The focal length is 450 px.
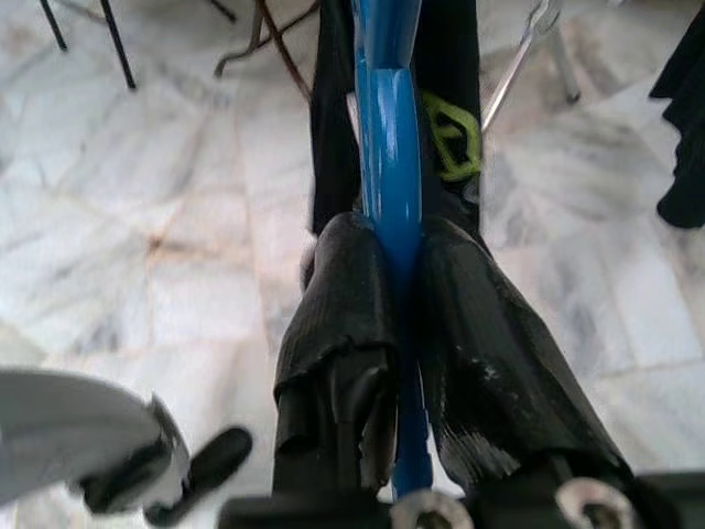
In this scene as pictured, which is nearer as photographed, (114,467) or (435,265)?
(435,265)

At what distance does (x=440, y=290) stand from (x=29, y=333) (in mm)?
1110

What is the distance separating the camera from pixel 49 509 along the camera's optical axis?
69.3cm

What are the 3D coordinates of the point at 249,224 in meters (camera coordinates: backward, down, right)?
(-0.994, -0.082, -0.237)

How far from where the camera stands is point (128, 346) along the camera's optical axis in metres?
0.873

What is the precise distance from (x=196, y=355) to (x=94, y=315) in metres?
0.267

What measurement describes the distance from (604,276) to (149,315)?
909 mm

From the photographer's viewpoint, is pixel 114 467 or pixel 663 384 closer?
pixel 114 467

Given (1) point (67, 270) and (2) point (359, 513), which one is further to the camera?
(1) point (67, 270)

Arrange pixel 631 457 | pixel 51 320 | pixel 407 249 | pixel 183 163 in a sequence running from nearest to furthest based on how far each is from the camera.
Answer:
1. pixel 407 249
2. pixel 631 457
3. pixel 51 320
4. pixel 183 163

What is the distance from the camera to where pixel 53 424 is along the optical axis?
28.1 cm

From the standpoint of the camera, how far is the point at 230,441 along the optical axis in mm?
739

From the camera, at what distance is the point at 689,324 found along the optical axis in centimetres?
80.6

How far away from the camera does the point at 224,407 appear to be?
0.790 m

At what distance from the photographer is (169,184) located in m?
1.106

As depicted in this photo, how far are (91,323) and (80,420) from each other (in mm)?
711

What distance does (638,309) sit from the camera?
827 millimetres

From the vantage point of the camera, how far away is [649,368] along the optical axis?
30.80 inches

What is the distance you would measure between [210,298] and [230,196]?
268mm

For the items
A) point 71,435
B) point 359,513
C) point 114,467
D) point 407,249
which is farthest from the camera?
point 114,467

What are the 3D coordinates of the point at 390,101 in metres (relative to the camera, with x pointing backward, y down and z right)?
(-0.079, -0.028, 0.006)

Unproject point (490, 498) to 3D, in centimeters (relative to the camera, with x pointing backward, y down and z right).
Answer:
(-6.2, 3.3, 1.9)

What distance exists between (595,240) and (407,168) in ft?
3.100
